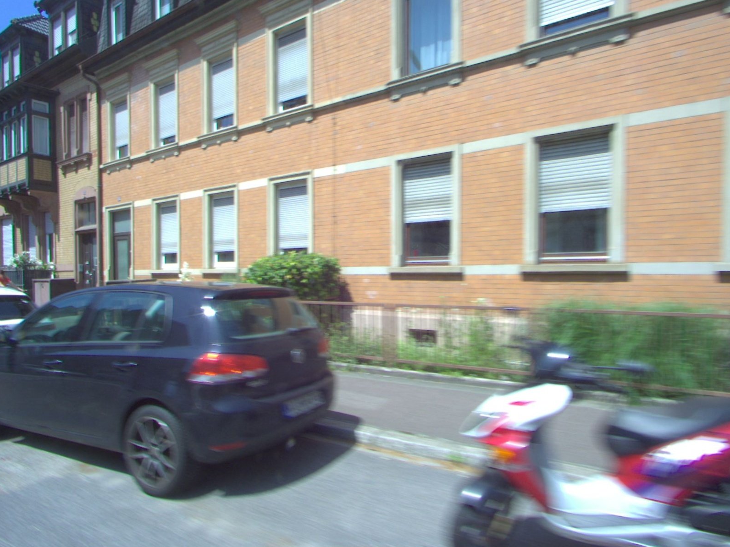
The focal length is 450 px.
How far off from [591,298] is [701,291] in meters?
1.26

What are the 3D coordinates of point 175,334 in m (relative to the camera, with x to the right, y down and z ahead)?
(-1.38, 0.43, 3.24)

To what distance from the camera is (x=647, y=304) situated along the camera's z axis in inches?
241

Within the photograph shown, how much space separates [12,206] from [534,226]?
19982 mm

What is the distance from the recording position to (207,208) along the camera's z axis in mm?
11506

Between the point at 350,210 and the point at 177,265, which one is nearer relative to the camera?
the point at 350,210

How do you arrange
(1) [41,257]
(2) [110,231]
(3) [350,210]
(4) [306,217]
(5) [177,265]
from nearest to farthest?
1. (3) [350,210]
2. (4) [306,217]
3. (5) [177,265]
4. (2) [110,231]
5. (1) [41,257]

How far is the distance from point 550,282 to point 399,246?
8.86 feet

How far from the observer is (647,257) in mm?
6160

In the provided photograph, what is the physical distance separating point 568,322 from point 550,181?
248 centimetres

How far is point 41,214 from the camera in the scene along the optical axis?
17.2m

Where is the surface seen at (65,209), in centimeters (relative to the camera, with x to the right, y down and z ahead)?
(-1073, -220, 1599)

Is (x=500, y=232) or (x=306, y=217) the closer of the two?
(x=500, y=232)

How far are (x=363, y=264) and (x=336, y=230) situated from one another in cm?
95

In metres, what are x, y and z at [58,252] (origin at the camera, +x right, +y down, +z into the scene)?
(-11.27, -0.74, 16.35)

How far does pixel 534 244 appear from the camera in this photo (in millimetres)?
6989

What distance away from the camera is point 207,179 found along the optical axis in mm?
11481

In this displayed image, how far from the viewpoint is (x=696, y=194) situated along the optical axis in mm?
5861

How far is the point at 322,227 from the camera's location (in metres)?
9.40

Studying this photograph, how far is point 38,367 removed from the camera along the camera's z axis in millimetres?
3733

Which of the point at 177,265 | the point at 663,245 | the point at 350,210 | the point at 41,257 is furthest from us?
the point at 41,257

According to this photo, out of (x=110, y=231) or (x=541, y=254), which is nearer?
(x=541, y=254)

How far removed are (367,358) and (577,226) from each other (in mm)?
7364
